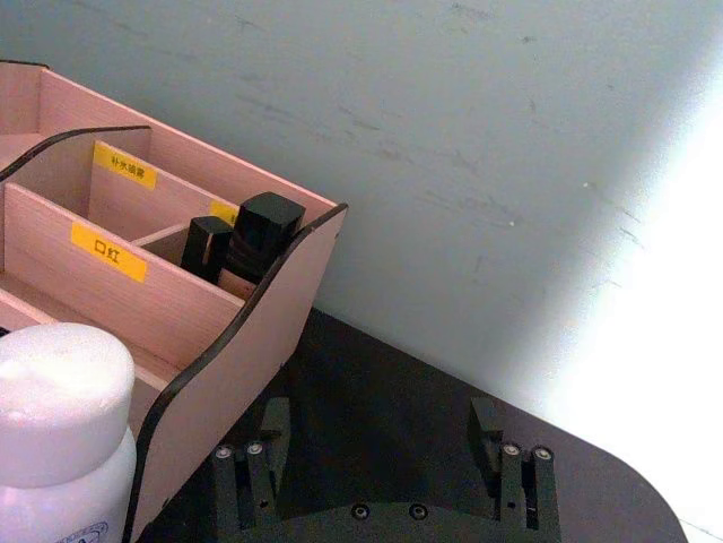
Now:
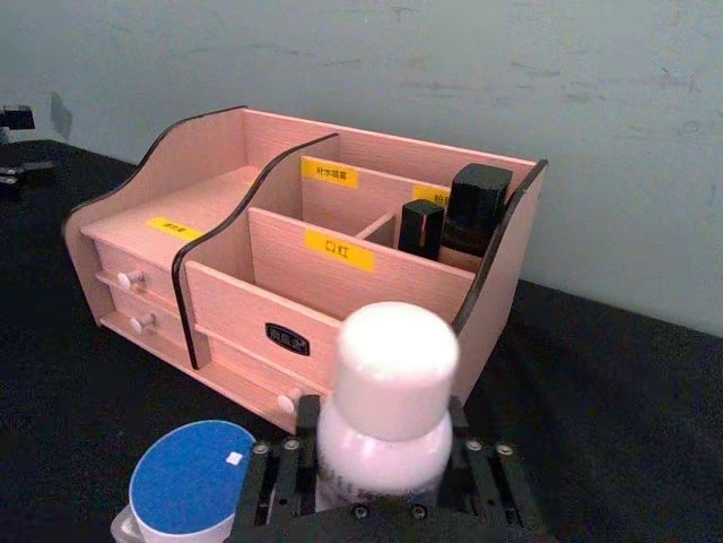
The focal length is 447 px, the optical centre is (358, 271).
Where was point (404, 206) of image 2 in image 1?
[193, 220]
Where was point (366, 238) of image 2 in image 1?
[145, 245]
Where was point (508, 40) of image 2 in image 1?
[340, 85]
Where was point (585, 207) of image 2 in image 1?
[384, 254]
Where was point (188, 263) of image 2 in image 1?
out of view
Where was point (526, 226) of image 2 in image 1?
[319, 263]
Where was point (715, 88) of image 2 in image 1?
[489, 177]
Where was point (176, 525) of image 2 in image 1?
out of view
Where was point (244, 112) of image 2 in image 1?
[43, 72]
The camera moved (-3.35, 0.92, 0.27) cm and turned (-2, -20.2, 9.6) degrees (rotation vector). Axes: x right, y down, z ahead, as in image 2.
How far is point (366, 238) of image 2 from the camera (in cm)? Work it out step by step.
Match in image 1: (145, 245)
Lens distortion: small
Corrected for the turn = (145, 245) rotated by (2, 20.2, -9.6) degrees = (313, 253)
Disparity in x = 313 − 366 = -53 px
Pixels from centre = 313 − 358 = -45 px
Depth = (focal length × move right − pixels from centre × move ahead) ÷ disparity = (447 × (-3.35) − (-45) × 0.27) ÷ (-53) = (-1497.45 − (-12.15)) ÷ (-53) = -1485.3 ÷ (-53) = 28.0 cm
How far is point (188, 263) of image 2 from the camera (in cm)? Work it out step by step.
Match in image 1: out of view, so can't triangulate
Depth by eye ≈ 26.6 cm
